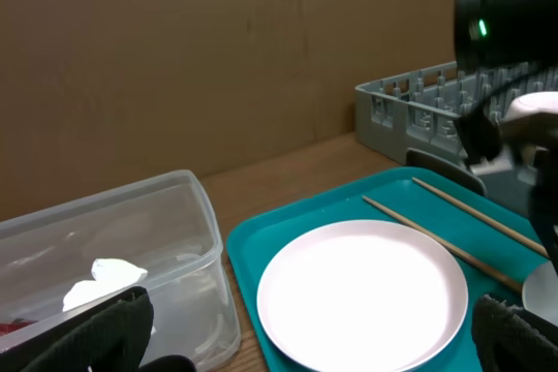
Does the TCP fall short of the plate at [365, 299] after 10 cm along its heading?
yes
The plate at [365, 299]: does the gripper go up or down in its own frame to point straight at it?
You'd move down.
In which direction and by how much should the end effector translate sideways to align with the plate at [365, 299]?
It comes to 5 cm to the right.
